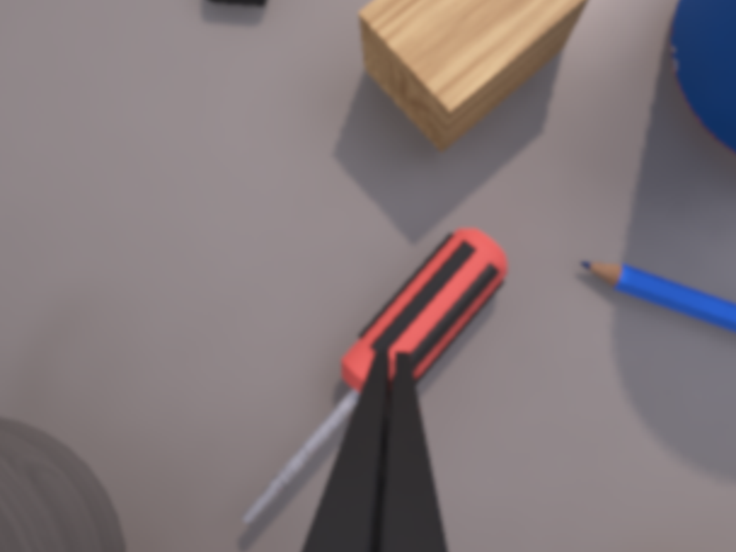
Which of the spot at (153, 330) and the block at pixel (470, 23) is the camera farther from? the spot at (153, 330)
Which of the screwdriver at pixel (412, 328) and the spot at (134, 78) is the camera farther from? the spot at (134, 78)
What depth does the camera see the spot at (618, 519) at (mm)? 203 millimeters
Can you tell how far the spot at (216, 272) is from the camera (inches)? 8.5 inches
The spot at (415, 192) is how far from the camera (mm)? 216 millimeters
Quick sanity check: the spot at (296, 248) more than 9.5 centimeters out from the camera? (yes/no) yes
